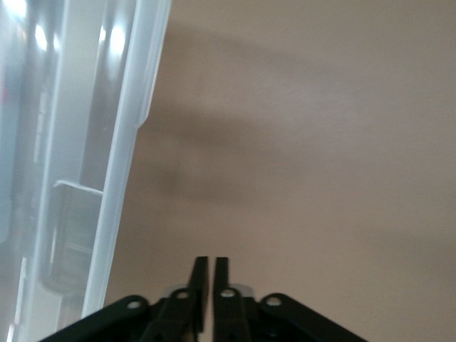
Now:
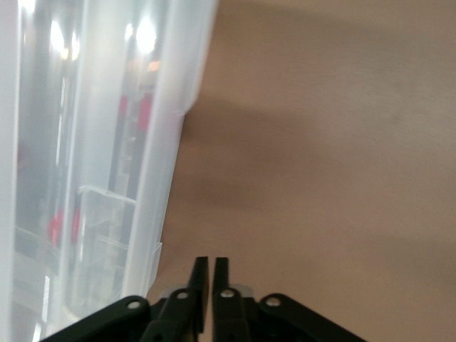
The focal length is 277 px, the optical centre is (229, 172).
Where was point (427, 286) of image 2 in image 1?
[220, 222]
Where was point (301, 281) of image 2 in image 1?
[130, 225]
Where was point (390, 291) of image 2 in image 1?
[195, 228]
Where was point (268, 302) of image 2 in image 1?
on the gripper
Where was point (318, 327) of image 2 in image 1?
on the gripper
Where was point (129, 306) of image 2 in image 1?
on the gripper
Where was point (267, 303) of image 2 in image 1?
on the gripper
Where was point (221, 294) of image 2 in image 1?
on the gripper
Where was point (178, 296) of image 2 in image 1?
on the gripper
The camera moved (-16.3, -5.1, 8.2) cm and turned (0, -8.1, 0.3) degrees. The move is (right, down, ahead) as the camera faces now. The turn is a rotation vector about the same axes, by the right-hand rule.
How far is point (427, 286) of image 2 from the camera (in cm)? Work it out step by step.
In image 1: (220, 222)
Lens distortion: small
Corrected for the turn = (220, 222) rotated by (0, 8.1, -0.3) degrees = (260, 222)
Shift in x = 260 - 427 = -167 px
Pixels from centre = 260 - 229 = 31 px
Depth = (focal length * move right - pixels from centre * move ahead) / shift = (277 * (-16.3) - 31 * 8.2) / (-167) = (-4515.1 - 254.2) / (-167) = -4769.3 / (-167) = 28.6 cm
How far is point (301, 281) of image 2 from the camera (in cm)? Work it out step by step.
In image 1: (130, 225)
Lens distortion: small
Corrected for the turn = (130, 225) rotated by (0, 8.1, -0.3) degrees = (173, 223)
Shift in x = 173 - 301 = -128 px
Pixels from centre = 173 - 229 = -56 px
Depth = (focal length * move right - pixels from centre * move ahead) / shift = (277 * (-16.3) - (-56) * 8.2) / (-128) = (-4515.1 - (-459.2)) / (-128) = -4055.9 / (-128) = 31.7 cm
